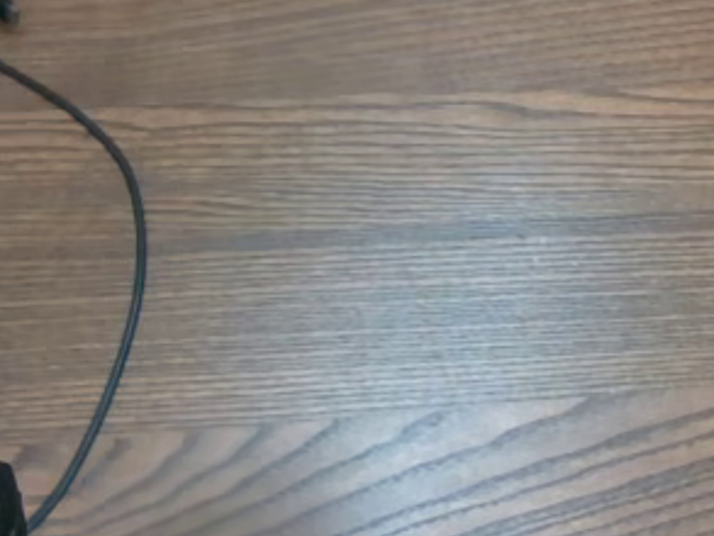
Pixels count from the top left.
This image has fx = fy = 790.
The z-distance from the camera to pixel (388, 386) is 37cm.
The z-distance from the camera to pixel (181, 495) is 35cm.
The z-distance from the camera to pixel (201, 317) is 37cm.
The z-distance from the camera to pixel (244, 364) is 37cm.
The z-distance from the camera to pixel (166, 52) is 41cm.
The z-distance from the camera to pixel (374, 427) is 36cm.
